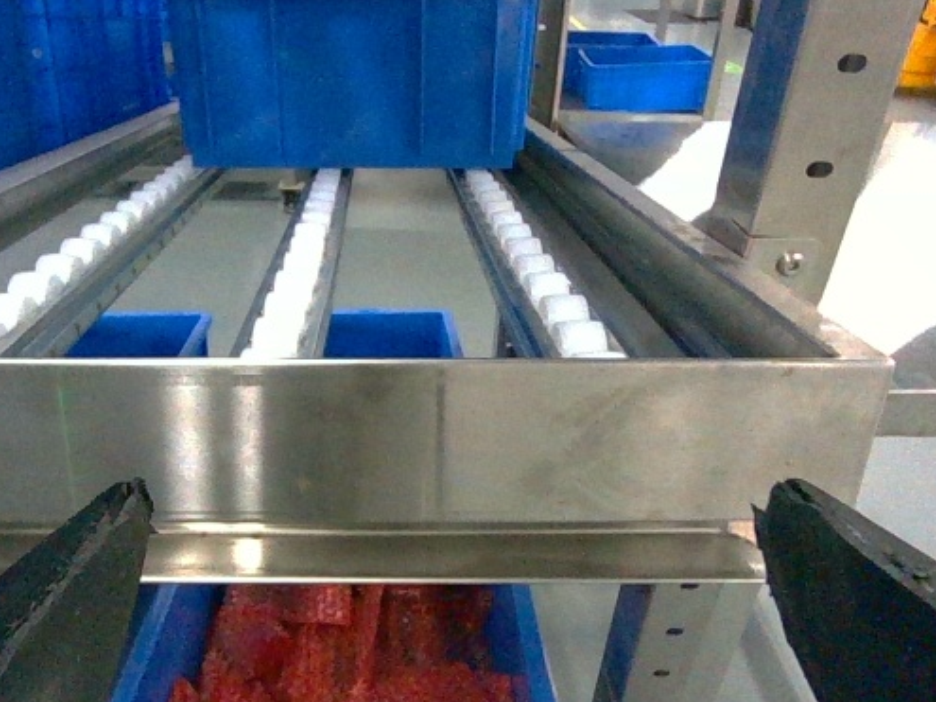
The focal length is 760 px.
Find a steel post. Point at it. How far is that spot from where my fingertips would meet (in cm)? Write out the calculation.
Where the fingertips would meet: pixel (450, 502), depth ≈ 10.1 cm
Steel post: pixel (821, 69), depth ≈ 33.4 cm
Ahead = object depth - fingertip depth = 33.4 - 10.1 = 23.3 cm
Right of the fingertips ≈ 18.5 cm
Down from the fingertips ≈ -13.9 cm
Straight-line distance = √(ahead² + right² + down²) = √(23.3² + 18.5² + (-13.9)²) = 32.8 cm
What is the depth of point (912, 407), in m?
0.484
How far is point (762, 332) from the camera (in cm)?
31.6
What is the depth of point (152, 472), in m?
0.287
